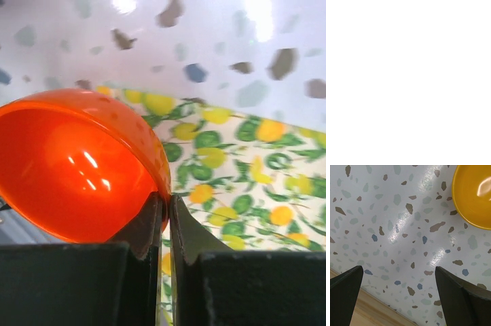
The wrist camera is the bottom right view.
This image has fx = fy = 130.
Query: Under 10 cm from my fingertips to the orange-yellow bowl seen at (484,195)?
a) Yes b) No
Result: b
